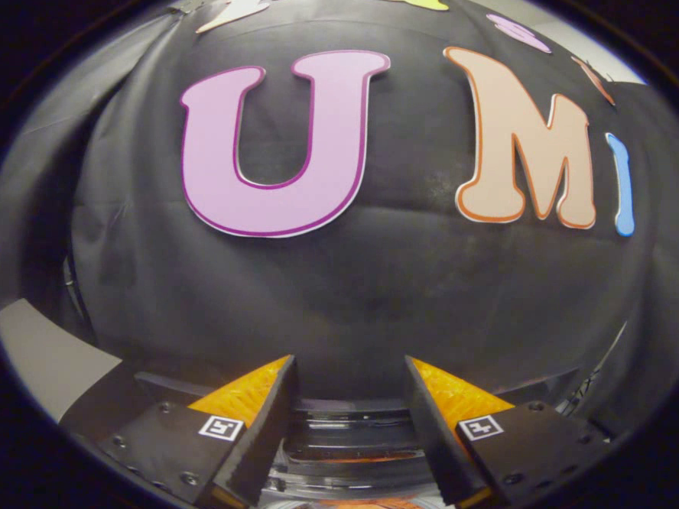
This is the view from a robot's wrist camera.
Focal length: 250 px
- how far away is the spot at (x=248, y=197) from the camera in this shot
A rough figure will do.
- The camera is 30 centimeters from the spot at (x=248, y=197).
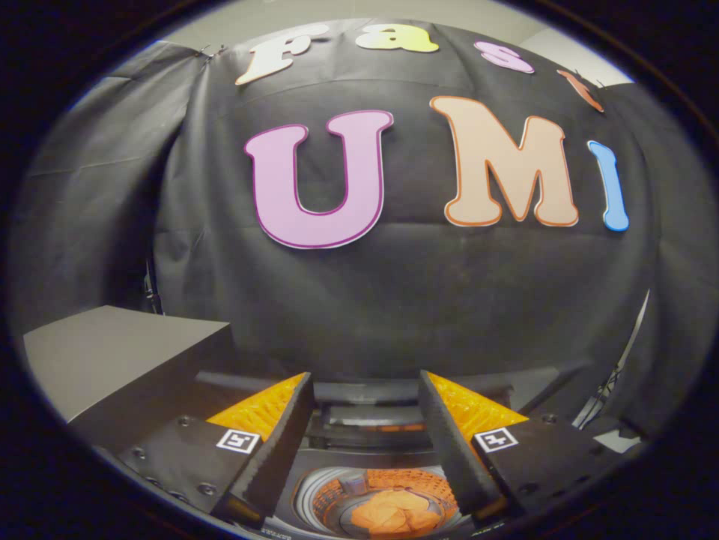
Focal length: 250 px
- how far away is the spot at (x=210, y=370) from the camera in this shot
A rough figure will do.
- The camera is 21 centimeters from the spot at (x=210, y=370).
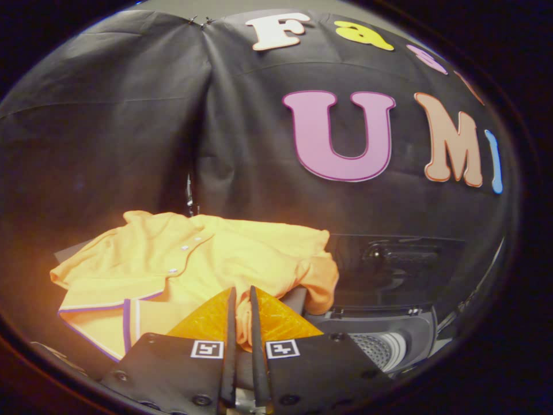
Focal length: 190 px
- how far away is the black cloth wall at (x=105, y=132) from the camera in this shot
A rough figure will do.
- The camera is 28 centimeters from the black cloth wall at (x=105, y=132).
